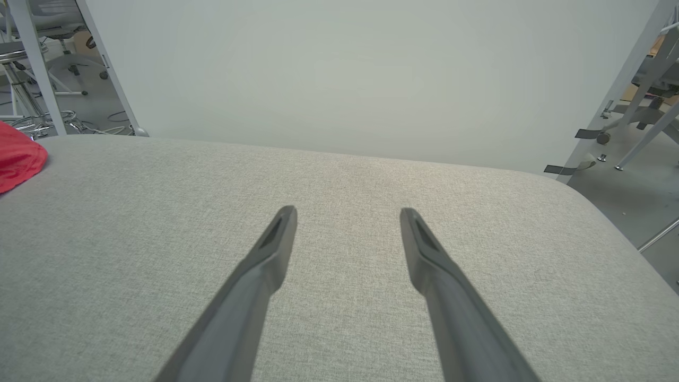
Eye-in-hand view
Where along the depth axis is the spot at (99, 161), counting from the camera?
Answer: 40.8 centimetres
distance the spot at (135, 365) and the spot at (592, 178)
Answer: 172.6 centimetres
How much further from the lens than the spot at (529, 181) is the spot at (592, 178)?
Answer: 78.5 centimetres
